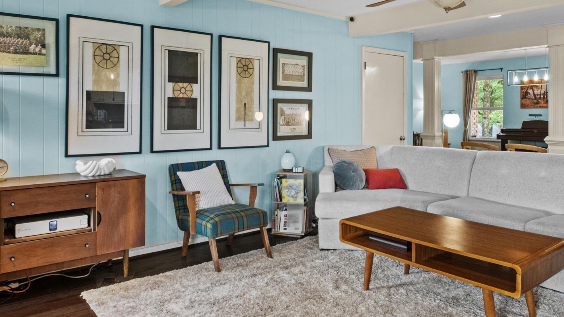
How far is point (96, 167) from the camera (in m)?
3.03
